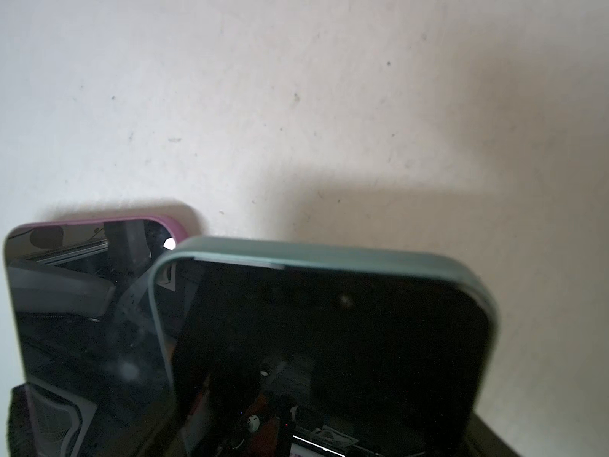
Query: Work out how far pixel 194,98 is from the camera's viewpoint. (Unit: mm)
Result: Roughly 93 mm.
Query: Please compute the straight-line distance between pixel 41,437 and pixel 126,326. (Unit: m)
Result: Around 0.057 m.
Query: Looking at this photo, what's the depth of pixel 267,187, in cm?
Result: I'd estimate 9.4 cm.
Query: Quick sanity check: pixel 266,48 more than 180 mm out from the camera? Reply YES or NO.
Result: NO
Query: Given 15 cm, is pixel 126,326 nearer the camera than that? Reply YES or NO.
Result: YES
